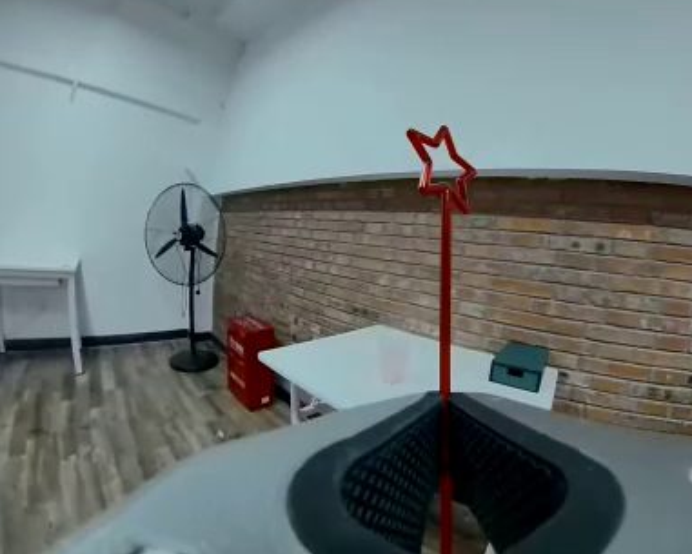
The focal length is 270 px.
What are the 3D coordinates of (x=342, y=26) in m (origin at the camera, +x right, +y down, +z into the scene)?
(-0.141, -1.584, 1.421)

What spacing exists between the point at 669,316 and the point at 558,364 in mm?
416

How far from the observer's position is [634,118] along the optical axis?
17.05 inches

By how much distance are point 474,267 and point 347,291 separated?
2.273ft

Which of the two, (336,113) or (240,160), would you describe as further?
(240,160)

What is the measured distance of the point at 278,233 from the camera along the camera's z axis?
195.9 cm

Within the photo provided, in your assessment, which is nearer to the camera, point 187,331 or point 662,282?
point 662,282

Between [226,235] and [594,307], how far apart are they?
283.5 cm

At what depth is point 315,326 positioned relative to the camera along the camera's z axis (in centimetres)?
164.7

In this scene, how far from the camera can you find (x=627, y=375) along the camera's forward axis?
1.834 ft

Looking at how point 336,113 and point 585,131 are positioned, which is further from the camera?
point 336,113

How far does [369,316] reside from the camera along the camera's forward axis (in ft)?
4.411

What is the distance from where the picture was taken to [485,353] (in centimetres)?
92.7

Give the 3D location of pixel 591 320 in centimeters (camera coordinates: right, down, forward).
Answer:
(78.4, 16.1, 65.7)

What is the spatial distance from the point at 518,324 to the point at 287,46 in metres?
2.548

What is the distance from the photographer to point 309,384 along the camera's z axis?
2.338ft

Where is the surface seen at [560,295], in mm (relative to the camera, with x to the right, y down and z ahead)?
(710, 72, 735)

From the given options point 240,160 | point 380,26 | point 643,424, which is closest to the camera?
point 643,424

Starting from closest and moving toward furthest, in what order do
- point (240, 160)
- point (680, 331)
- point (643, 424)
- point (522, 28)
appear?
point (680, 331)
point (643, 424)
point (522, 28)
point (240, 160)

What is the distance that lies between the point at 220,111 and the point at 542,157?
10.157 ft

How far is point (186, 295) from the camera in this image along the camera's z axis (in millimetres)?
2780

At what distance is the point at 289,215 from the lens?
1.871 meters

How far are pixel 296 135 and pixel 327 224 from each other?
0.596 m
